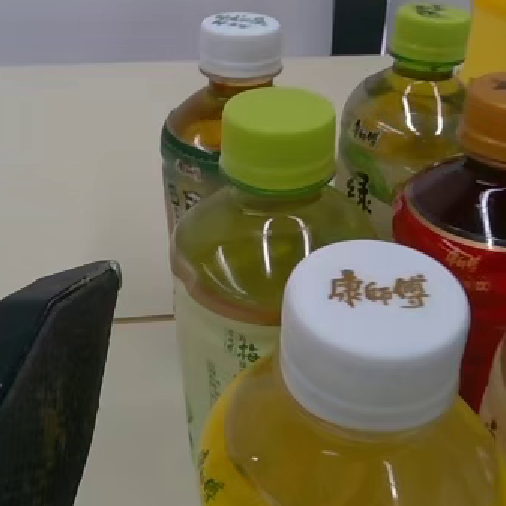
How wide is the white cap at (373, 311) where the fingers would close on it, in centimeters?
2.8 centimeters.
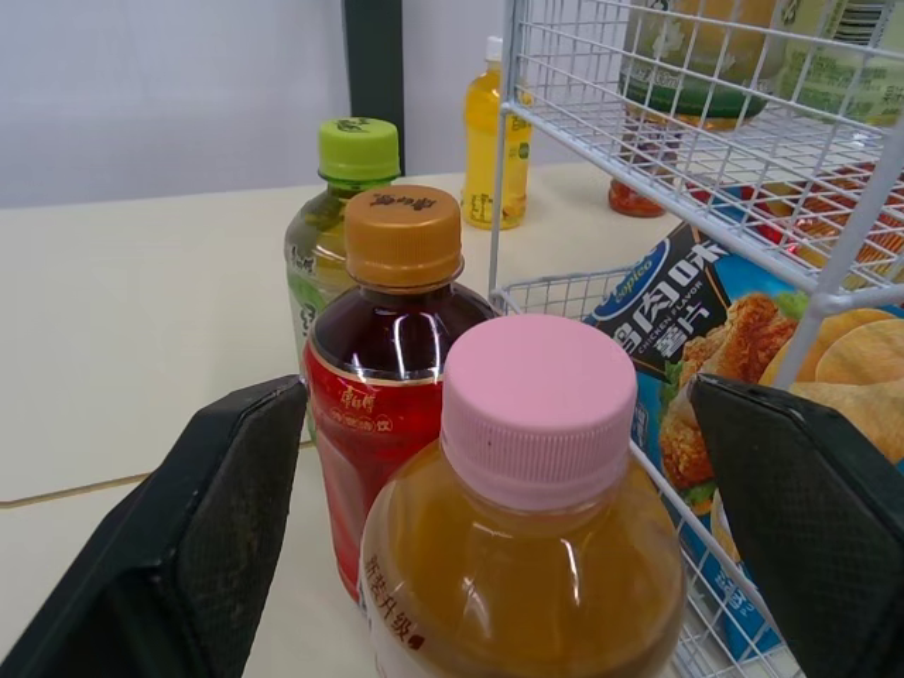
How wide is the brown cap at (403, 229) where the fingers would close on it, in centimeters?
2.9 centimeters.
